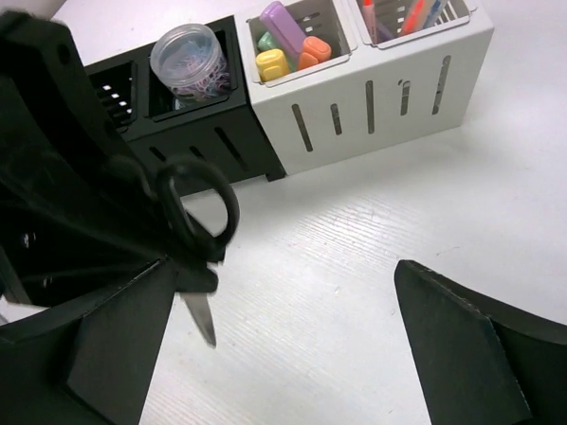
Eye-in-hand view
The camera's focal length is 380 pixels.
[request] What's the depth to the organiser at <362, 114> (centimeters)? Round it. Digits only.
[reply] 33
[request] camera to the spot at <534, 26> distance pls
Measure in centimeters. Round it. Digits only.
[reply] 40
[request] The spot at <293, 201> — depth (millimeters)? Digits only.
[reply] 397
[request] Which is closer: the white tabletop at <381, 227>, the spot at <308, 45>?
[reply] spot at <308, 45>
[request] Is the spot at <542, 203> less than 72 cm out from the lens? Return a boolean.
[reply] true
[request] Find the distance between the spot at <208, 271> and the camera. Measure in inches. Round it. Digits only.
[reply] 7
